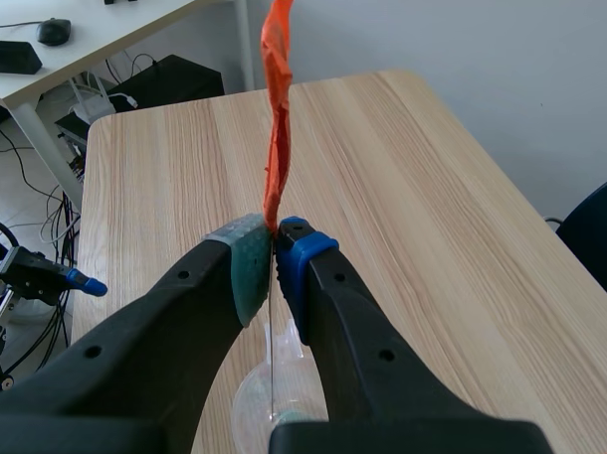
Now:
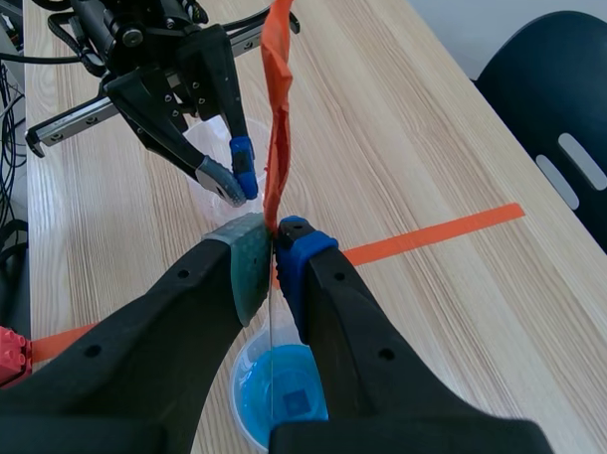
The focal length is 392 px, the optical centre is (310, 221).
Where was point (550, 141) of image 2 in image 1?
out of view
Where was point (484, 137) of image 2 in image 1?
[594, 326]
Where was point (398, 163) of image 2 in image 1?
[491, 370]
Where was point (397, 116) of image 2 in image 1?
[482, 299]
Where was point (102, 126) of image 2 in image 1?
hidden
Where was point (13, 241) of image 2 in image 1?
hidden
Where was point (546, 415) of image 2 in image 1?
out of view
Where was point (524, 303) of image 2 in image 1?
out of view
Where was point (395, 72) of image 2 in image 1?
[473, 236]
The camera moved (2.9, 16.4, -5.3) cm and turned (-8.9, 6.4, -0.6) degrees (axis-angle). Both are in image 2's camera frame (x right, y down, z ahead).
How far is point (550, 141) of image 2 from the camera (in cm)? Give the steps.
Same point in image 1: out of view, so can't triangulate
Estimated depth ≈ 65.3 cm
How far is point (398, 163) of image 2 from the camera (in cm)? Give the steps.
Same point in image 1: (491, 370)
Lens distortion: small
With the camera's turn undone = (491, 370) rotated by (8.9, -6.4, 0.6) degrees = (433, 300)
Shift in y = 300 − 163 = 137 px
Pixels from centre = 300 − 221 = 79 px
Depth = (focal length × move down − pixels from centre × move ahead) ÷ shift = (392 × 16.4 − 79 × (-5.3)) ÷ 137 = (6428.8 − (-418.7)) ÷ 137 = 6847.5 ÷ 137 = 50.0 cm
